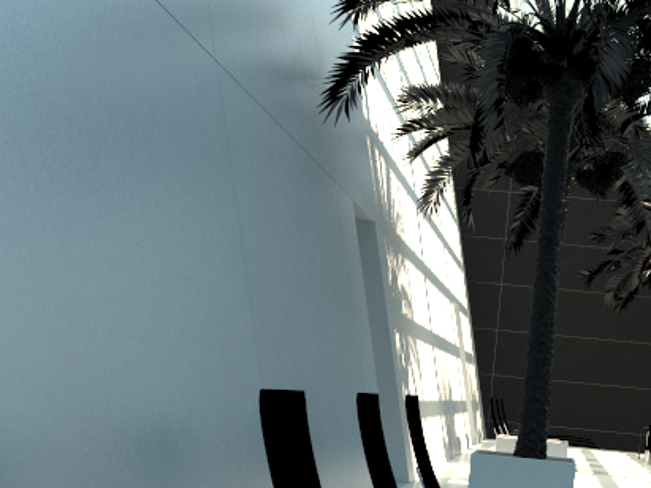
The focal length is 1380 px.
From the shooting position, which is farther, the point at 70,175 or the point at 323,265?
the point at 323,265

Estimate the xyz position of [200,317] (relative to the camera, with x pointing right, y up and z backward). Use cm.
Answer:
(-71, -42, -804)

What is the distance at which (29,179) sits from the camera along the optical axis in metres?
5.72

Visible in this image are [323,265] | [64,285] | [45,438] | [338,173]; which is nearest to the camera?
[45,438]

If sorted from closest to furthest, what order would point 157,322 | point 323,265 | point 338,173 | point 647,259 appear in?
point 157,322
point 323,265
point 338,173
point 647,259

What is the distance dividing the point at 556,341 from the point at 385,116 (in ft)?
58.6

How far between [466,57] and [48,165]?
12992 mm

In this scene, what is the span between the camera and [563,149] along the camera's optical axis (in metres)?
13.6

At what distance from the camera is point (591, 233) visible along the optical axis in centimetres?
3509

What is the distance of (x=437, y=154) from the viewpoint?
3321 cm

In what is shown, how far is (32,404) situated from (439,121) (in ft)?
46.4

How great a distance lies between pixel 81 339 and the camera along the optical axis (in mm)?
5956

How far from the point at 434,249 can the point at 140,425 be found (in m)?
21.4

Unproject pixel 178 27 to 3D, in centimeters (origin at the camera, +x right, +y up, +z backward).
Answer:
(-84, 122, -875)

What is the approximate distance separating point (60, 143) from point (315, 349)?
584cm

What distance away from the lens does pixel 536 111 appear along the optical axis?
1881 cm

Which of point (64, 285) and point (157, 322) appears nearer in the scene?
point (64, 285)

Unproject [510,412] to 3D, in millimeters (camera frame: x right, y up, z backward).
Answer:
(5043, -4508, -37710)

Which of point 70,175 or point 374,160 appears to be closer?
point 70,175

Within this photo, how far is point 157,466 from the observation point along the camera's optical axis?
6.68m

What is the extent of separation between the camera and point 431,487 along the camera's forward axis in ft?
34.4

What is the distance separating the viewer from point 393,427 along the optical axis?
1743cm

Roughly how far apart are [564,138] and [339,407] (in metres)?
3.45
